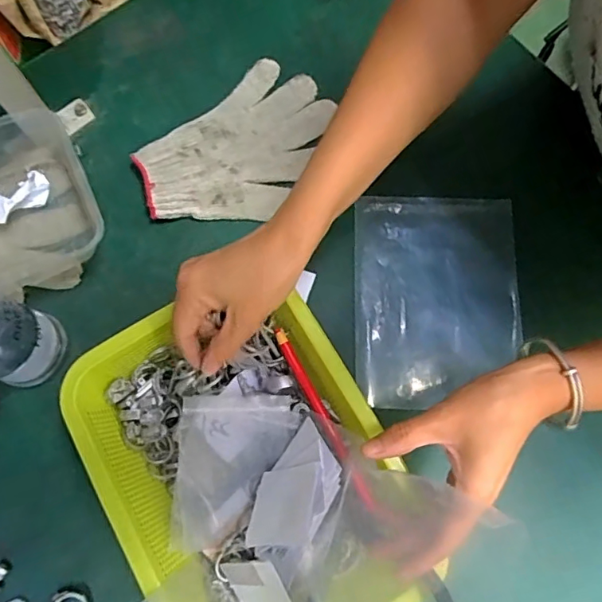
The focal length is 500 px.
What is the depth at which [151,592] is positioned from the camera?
1.099 feet

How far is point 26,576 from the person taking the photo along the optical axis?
0.409 m

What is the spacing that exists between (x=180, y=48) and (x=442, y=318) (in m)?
0.393

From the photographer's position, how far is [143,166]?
484 millimetres

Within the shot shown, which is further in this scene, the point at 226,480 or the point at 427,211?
the point at 427,211

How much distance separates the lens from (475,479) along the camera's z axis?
0.293m

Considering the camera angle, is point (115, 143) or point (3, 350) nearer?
point (3, 350)

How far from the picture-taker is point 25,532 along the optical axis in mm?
423

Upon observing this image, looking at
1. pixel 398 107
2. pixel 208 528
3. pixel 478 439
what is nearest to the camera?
pixel 478 439

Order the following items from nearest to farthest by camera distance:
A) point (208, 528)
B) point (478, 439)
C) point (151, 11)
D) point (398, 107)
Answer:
point (478, 439) < point (398, 107) < point (208, 528) < point (151, 11)

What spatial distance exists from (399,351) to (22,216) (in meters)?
0.372

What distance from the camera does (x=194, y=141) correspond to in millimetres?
496

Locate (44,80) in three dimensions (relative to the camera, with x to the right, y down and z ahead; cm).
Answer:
(-26.6, -22.9, 52.1)

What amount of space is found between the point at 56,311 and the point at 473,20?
0.408m

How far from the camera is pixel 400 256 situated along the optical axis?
1.560 feet

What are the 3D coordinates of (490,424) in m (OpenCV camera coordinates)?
(0.114, 0.074, 0.302)

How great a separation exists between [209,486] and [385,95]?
31.2cm

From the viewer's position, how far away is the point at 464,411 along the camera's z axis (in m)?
0.308

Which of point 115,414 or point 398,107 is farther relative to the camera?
point 115,414

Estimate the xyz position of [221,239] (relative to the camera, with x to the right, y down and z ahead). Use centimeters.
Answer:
(-7.6, -5.9, 48.4)

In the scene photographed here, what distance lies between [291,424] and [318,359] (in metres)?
0.053

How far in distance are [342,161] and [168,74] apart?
30.2cm

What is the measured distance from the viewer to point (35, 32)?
4.045 ft
